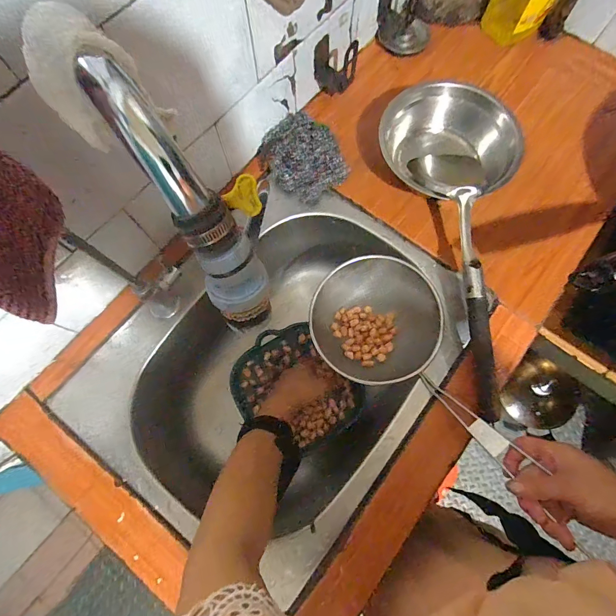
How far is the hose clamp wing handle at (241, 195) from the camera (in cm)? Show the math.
Opposite edges: (233, 186), (261, 210)
Physical span ≈ 2.3 cm
Span in the image = sqrt((261 - 233)^2 + (210 - 186)^2) = 37 px
Focal length ≈ 360 px
Distance from the camera = focal length * physical span / span in the image = 360 * 2.3 / 37 = 22.4 cm
